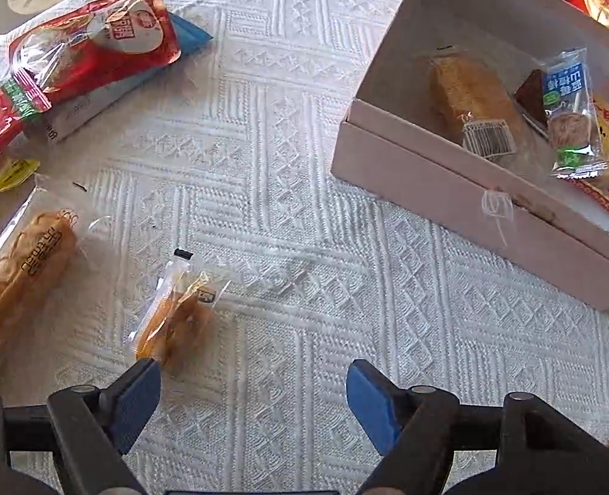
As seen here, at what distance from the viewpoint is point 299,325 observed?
0.764 feet

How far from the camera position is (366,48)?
1.014 ft

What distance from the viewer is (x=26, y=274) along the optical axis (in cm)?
20.4

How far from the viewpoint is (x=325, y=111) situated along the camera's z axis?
0.284 m

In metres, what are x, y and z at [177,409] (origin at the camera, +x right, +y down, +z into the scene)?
(-0.064, 0.083, 0.212)

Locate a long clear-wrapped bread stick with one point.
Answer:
[18, 287]

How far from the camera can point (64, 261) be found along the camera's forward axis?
224 millimetres

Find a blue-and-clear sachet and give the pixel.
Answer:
(566, 109)

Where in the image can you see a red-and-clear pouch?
(102, 36)

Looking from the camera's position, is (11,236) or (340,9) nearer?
(11,236)

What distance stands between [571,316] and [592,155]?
0.105 meters

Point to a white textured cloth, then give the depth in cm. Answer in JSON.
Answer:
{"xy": [276, 109], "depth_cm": 28.2}

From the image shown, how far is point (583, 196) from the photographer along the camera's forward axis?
273mm

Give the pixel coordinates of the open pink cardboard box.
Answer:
[487, 222]

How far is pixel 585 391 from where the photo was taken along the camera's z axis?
0.228 meters

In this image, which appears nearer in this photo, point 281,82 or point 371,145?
point 371,145

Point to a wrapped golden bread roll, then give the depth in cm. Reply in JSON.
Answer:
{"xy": [469, 102], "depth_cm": 24.7}

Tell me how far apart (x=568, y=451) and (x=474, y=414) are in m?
0.023

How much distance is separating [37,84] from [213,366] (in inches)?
8.55

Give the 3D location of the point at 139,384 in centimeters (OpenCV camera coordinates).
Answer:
(-4.3, 3.6, 10.8)

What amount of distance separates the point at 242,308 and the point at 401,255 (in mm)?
94

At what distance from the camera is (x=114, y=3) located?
27.9 centimetres
